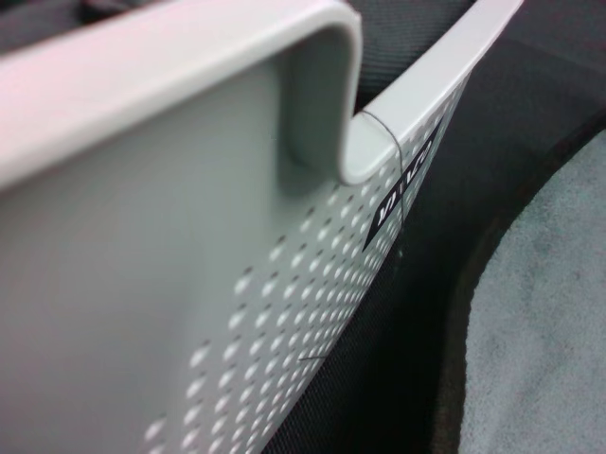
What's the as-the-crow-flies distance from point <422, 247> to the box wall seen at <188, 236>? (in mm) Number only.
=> 228
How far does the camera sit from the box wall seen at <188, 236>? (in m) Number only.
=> 0.069
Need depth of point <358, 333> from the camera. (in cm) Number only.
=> 24.4
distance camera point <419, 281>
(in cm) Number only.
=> 26.8
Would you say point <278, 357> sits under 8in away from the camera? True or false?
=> true
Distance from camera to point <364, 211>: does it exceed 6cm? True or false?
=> true
